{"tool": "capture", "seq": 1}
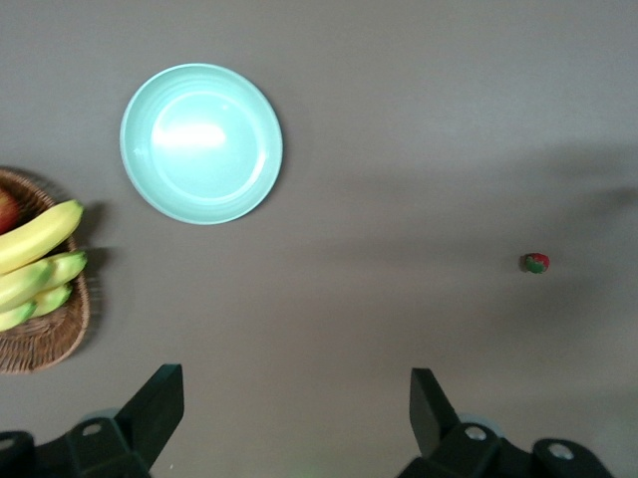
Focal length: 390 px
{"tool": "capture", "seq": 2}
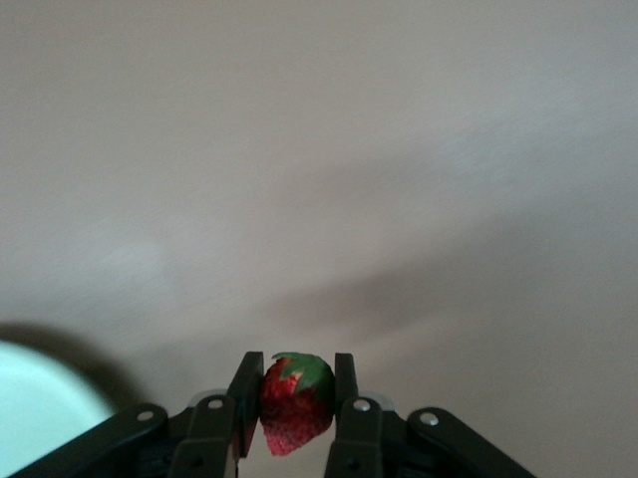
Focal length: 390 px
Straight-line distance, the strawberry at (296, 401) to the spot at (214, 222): 0.147 meters.
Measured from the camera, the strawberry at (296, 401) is 0.133 meters away.
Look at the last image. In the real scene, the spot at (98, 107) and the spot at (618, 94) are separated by 0.337 meters, point to point.
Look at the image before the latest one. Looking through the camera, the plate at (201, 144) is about 0.505 meters away.
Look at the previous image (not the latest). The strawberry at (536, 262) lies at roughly 0.580 meters from the camera.
